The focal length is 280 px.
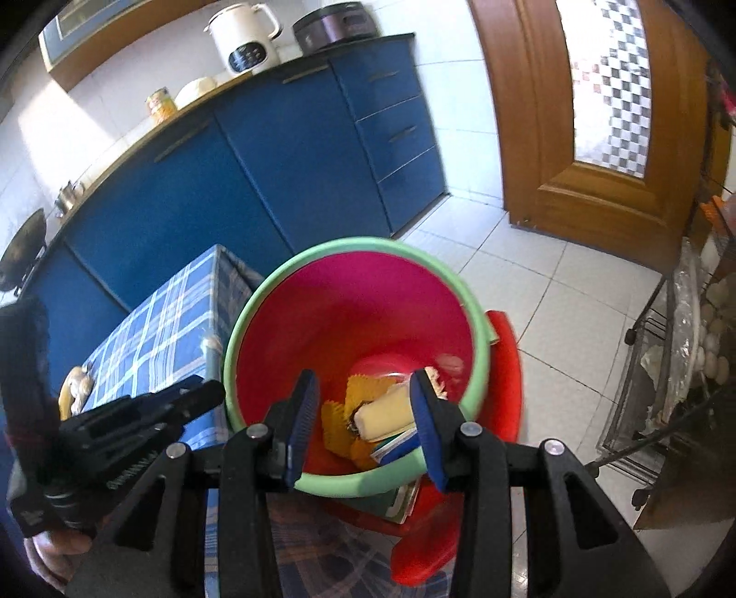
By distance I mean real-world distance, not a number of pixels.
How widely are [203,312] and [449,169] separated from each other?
45.99 inches

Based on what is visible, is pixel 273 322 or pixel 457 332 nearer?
pixel 457 332

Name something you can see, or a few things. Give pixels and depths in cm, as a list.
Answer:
- blue plaid cloth (156,335): 31.0 cm
- pale roll (384,414): 34.6 cm
- red stool (501,391): 20.4 cm

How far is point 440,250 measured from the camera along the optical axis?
1030mm

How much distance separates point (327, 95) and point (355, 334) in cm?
70.2

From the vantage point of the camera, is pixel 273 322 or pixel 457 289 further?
pixel 273 322

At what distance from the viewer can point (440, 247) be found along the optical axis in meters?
1.037

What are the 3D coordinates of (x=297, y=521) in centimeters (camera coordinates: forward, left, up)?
(22.8, 7.2, -23.0)

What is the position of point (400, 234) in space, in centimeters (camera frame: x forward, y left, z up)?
(113.7, -14.1, 28.9)

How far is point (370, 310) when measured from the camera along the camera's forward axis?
1.206 feet

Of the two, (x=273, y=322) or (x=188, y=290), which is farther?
(x=188, y=290)

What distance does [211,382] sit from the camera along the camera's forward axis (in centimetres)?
16.8

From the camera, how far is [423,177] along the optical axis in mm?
1079

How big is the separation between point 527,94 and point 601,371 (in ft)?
2.643

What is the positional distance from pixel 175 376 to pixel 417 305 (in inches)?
11.16

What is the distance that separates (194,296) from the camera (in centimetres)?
33.5

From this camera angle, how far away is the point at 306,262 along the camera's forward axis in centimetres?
30.9

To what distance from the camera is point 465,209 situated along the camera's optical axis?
1139mm
